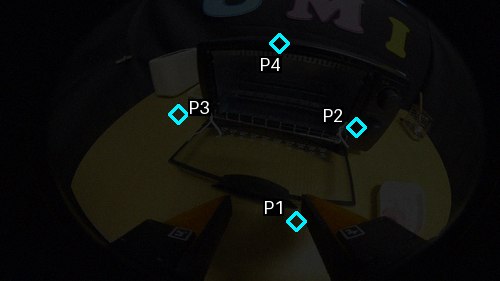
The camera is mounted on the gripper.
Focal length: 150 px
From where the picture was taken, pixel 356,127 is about 19cm away.
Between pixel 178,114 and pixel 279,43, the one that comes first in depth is pixel 279,43.
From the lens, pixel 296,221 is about 16cm away.
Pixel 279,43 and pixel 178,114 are 31cm apart.
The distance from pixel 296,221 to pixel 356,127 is 18cm.
